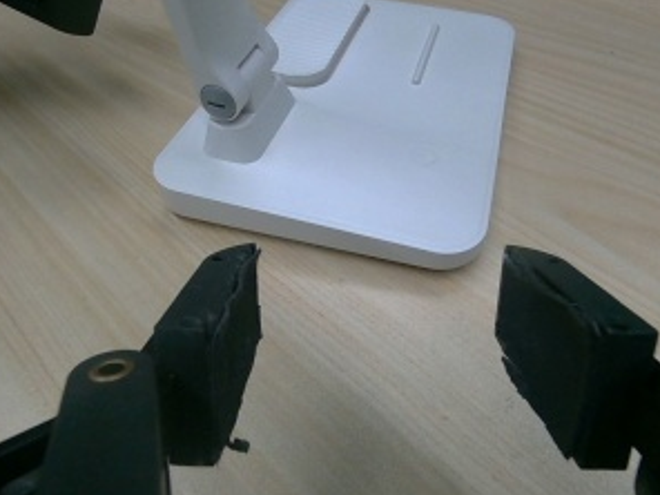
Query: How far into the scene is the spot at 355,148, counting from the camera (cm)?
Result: That's 18.6 cm.
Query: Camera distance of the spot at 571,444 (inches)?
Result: 2.8 in from the camera.
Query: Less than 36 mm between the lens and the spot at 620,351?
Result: No.
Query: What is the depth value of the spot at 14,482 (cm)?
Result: I'd say 6.0 cm.
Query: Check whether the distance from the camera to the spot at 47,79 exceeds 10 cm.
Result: Yes.
